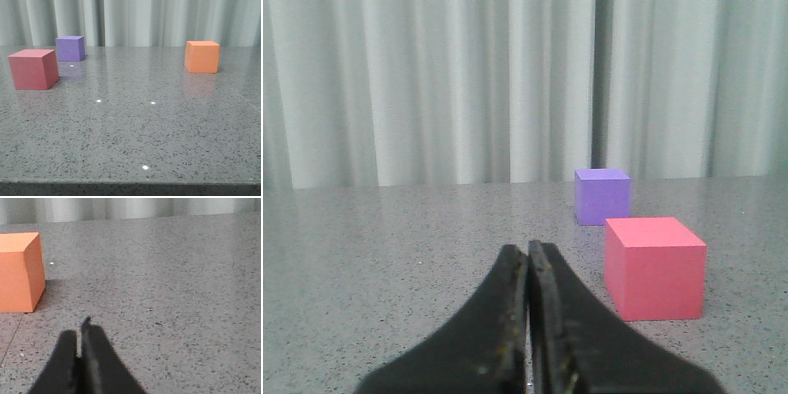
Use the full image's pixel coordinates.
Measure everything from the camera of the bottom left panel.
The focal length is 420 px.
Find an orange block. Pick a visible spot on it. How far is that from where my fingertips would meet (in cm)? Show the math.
Where the fingertips would meet: pixel (85, 359), depth ≈ 11.7 cm
Orange block: pixel (4, 272), depth ≈ 39.1 cm
Ahead = object depth − fingertip depth = 39.1 − 11.7 = 27.4 cm
Right of the fingertips ≈ -6.8 cm
Down from the fingertips ≈ -0.5 cm
Distance = √(ahead² + right² + down²) = √(27.4² + (-6.8)² + (-0.5)²) = 28.2 cm
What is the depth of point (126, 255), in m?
0.528
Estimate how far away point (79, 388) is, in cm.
8.7
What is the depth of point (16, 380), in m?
0.298
